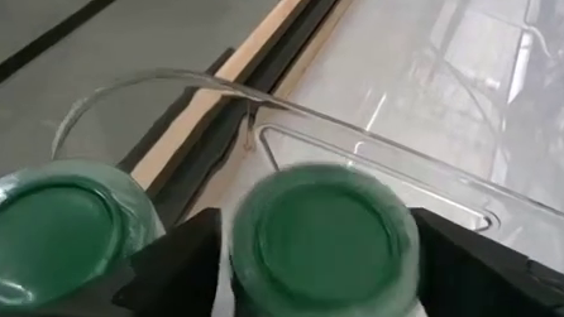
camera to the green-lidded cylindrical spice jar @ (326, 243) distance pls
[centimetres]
8.6 cm from the camera.
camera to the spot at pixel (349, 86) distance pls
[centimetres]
28.6 cm from the camera.
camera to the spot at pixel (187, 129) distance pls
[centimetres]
23.4 cm from the camera.
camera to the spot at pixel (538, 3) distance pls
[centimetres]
37.1 cm from the camera.
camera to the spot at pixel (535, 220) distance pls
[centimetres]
23.8 cm from the camera.
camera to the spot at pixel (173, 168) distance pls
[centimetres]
22.3 cm from the camera.
